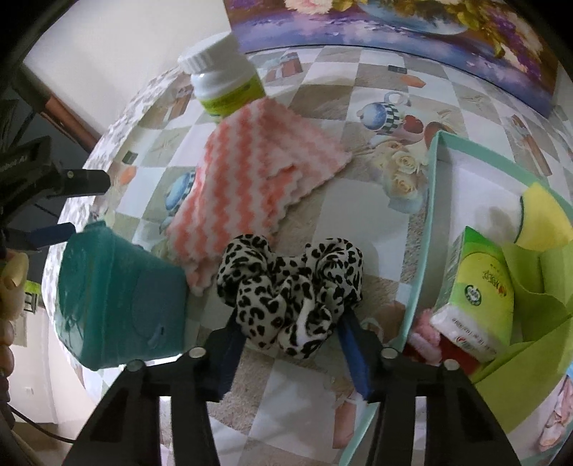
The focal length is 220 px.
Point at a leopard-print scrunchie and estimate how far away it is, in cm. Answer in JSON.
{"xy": [290, 283], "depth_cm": 10.3}
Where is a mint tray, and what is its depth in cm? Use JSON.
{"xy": [428, 223], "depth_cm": 10.1}
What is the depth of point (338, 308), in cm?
10.2
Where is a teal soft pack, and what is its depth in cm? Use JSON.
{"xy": [118, 297], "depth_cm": 8.6}
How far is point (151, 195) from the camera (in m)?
0.20
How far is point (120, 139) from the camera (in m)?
0.30
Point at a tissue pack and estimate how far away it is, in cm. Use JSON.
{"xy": [472, 297], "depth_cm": 7.0}
